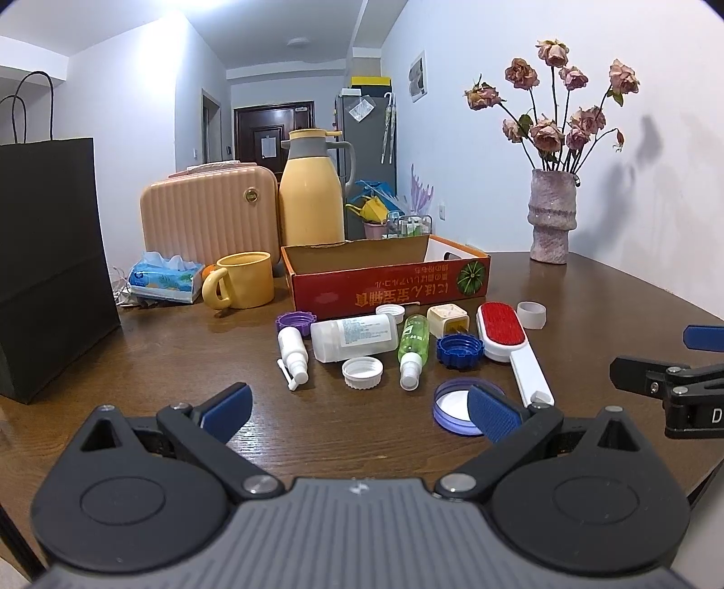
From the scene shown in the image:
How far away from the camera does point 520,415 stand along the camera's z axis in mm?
98

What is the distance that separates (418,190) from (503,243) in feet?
4.208

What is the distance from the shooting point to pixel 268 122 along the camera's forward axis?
427.0 cm

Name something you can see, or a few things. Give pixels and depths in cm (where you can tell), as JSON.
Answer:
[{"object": "caps", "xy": [459, 351], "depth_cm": 37.9}, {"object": "bottle", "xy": [413, 345], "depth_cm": 35.9}, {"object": "bag", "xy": [50, 263]}]

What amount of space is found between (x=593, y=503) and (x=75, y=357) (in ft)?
1.877

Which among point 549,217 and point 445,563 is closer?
point 445,563

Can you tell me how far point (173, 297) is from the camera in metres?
0.561

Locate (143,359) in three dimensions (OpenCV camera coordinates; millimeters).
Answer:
(-291, 77, 383)

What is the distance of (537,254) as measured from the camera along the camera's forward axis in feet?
2.637

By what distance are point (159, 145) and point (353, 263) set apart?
265.8cm

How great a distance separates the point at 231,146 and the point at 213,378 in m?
4.789

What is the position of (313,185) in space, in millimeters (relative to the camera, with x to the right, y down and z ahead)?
(-97, -240, 668)

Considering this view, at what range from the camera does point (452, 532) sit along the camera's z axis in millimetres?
45

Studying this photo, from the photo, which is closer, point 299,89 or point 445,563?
point 445,563

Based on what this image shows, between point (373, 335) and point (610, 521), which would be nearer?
point (610, 521)

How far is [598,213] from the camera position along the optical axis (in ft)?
2.624

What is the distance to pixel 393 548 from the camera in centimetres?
4.2

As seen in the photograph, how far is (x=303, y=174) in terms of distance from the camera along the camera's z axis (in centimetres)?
66.2
